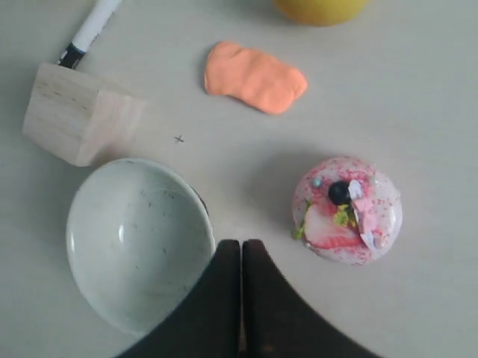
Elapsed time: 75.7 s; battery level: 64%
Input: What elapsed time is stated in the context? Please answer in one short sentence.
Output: The stated elapsed time is 75.7 s.
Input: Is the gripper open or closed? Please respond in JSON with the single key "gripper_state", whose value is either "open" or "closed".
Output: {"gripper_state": "closed"}
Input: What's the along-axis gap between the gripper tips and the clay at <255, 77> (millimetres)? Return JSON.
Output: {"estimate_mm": 187}
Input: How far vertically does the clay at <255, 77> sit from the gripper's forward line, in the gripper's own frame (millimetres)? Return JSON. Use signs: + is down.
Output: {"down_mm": -38}
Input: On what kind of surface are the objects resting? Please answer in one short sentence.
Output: The objects are resting on a plain, light grey flat surface.
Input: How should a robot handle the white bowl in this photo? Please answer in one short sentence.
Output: It should grasp the bowl gently by its rim and keep it level while lifting.
